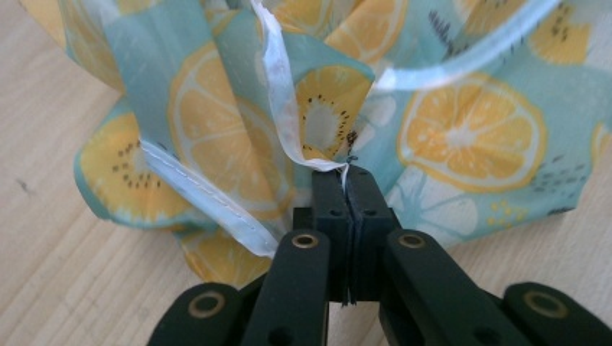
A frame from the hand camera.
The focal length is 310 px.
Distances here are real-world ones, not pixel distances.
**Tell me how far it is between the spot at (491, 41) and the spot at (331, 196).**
95 mm.

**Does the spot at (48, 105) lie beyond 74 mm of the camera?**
Yes.

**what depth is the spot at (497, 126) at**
114 mm.

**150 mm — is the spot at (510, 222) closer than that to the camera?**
Yes.

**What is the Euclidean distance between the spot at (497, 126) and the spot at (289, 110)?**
77 mm.

